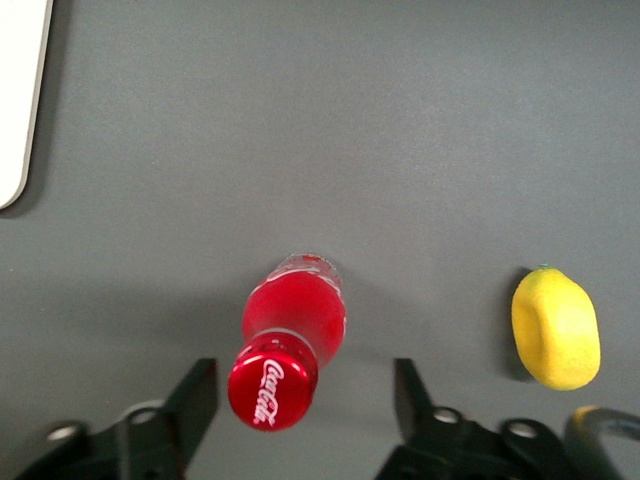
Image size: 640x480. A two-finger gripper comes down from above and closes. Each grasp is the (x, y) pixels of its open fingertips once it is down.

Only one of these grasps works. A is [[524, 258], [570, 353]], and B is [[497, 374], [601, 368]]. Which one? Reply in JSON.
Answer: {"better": "B", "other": "finger_hits_object"}

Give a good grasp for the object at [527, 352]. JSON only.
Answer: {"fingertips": [[517, 375], [581, 280]]}

